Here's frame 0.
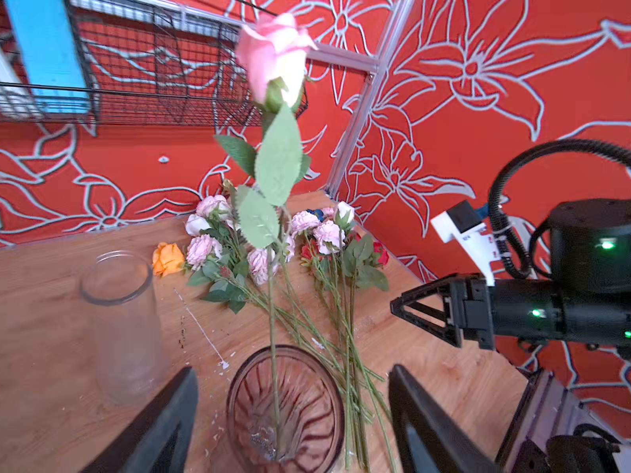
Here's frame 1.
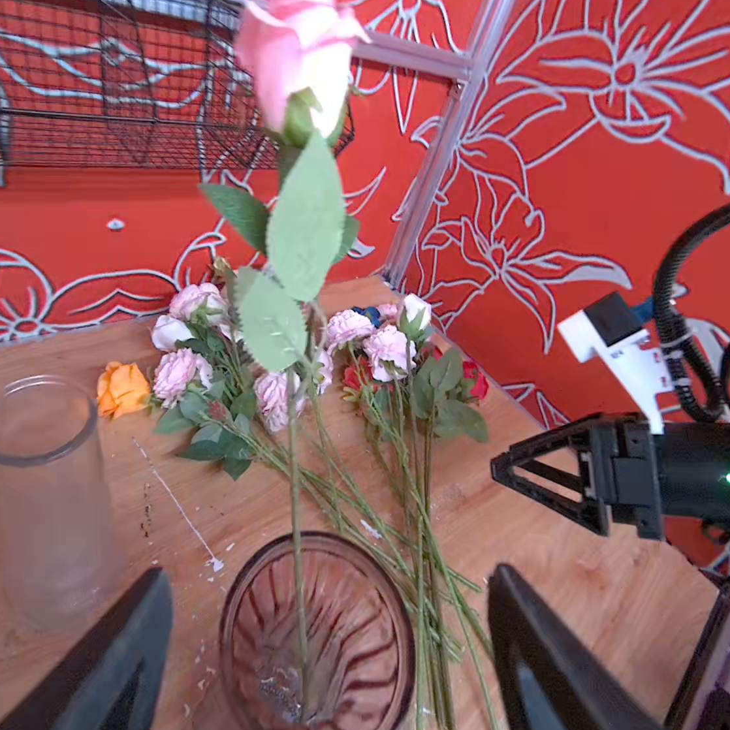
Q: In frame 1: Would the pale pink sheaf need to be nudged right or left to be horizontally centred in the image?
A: right
